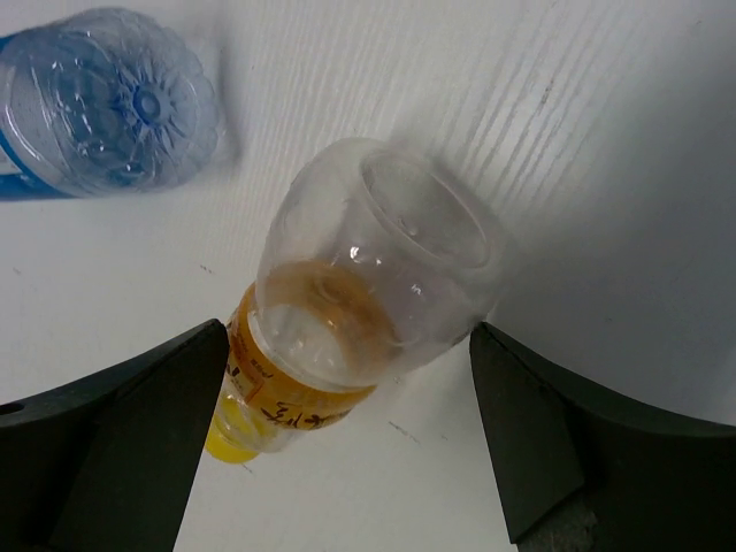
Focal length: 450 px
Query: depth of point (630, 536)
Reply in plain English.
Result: Point (630, 536) appears at a camera distance of 0.066 metres.
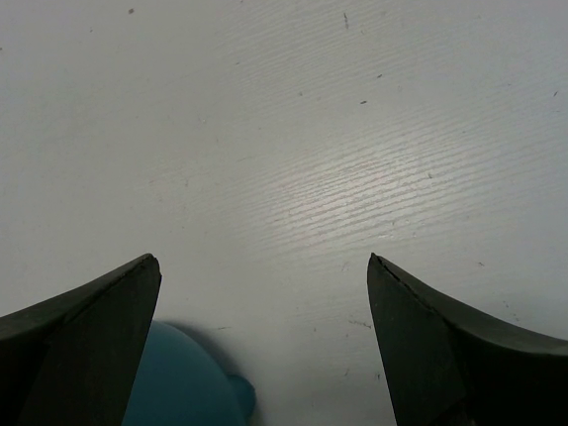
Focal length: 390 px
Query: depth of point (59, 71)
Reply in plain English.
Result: Point (59, 71) appears at a camera distance of 0.423 metres.
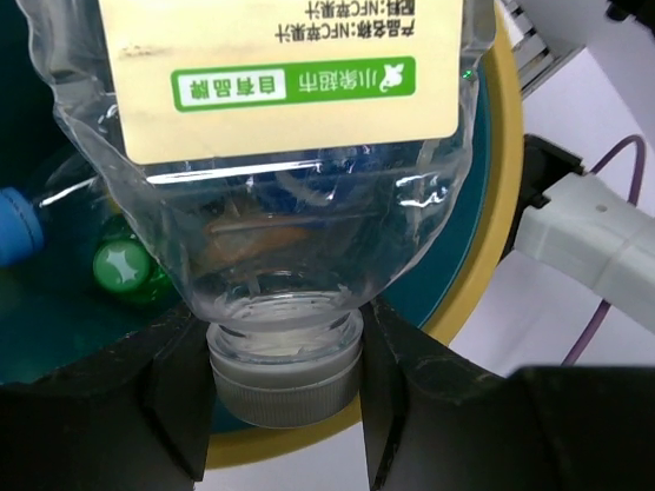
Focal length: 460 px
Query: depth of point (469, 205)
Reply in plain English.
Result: Point (469, 205) appears at a camera distance of 0.198 metres.
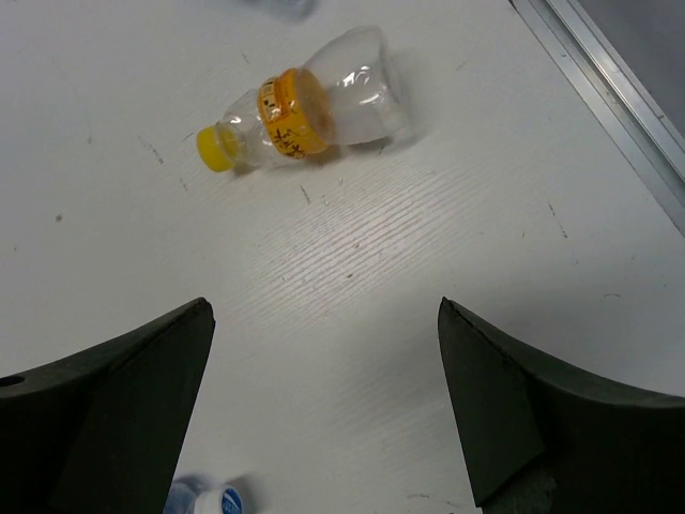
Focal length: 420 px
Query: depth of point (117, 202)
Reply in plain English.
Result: Point (117, 202) appears at a camera distance of 0.349 metres.
